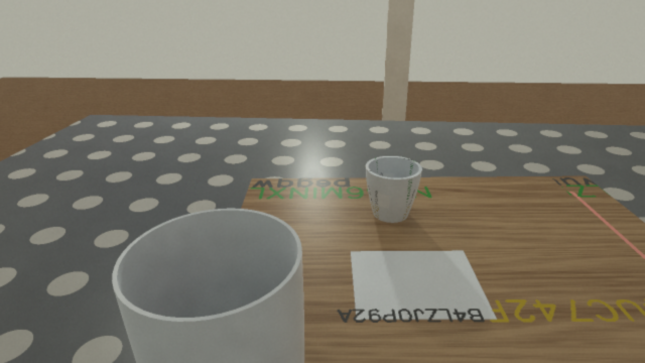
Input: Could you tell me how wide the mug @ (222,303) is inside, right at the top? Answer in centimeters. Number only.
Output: 7.6
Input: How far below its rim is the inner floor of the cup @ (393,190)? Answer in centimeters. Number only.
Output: 4.0
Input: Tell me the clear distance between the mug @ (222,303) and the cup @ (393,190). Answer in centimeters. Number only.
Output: 12.9
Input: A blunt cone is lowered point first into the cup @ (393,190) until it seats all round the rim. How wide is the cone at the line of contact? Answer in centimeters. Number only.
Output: 4.5
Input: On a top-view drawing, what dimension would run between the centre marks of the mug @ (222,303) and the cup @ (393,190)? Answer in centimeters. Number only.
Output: 22.3
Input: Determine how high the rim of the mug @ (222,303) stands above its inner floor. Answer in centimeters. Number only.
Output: 9.1
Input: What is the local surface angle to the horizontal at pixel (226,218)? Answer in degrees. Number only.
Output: 90
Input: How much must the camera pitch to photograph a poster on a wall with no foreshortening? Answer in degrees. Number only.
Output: 26
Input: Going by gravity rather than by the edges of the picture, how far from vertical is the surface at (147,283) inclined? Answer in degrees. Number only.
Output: 0
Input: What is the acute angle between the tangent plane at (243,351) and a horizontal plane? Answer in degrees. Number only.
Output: 90
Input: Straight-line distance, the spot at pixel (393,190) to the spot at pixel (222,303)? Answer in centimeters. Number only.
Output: 17.8
